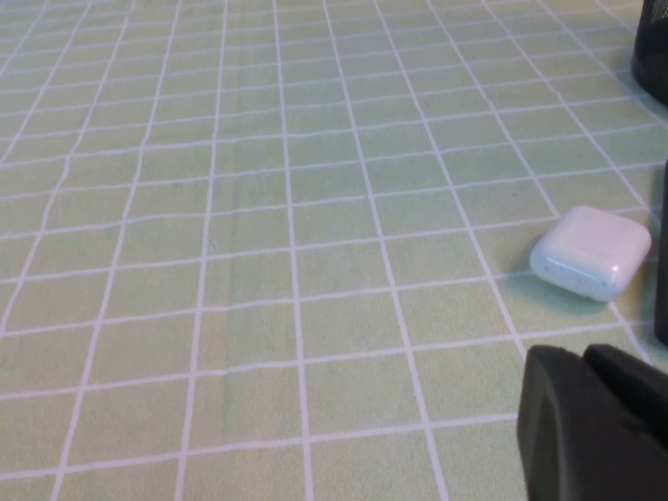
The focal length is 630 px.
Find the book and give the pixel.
I can't spot any book.
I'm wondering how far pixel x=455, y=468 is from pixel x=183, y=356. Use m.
0.129 metres
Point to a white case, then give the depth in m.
x=592, y=251, 0.289 metres
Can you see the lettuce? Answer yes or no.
no
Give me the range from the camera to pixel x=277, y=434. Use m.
0.253 metres
